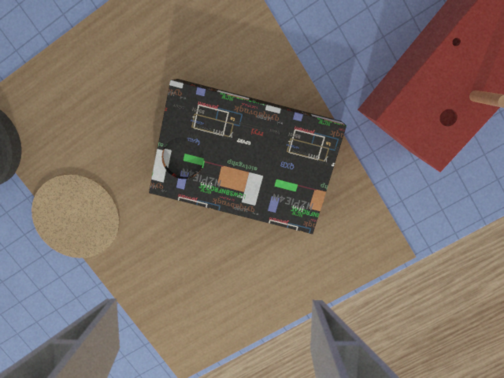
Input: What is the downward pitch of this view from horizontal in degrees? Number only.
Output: 74
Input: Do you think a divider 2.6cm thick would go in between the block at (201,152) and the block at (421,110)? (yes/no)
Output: no
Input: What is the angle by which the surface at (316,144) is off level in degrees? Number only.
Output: 0
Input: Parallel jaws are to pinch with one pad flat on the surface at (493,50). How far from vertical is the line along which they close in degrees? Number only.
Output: 0
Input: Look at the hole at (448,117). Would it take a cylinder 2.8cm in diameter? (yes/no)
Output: no
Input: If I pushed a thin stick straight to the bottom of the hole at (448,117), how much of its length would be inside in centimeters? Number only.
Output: 0.7
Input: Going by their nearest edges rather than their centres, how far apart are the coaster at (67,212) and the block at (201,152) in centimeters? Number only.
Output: 4.8
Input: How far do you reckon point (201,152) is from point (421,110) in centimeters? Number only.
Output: 19.1
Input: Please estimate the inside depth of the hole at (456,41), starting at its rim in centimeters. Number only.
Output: 0.6
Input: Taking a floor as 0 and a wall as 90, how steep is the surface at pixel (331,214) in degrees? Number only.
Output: 0
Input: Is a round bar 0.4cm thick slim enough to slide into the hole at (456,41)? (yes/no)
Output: yes
